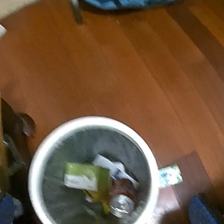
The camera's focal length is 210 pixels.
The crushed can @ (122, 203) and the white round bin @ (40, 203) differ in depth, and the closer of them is the white round bin.
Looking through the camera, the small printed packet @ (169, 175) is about 0.605 meters away.
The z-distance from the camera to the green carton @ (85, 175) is 0.467 meters.
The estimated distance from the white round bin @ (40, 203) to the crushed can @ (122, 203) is 0.187 meters.
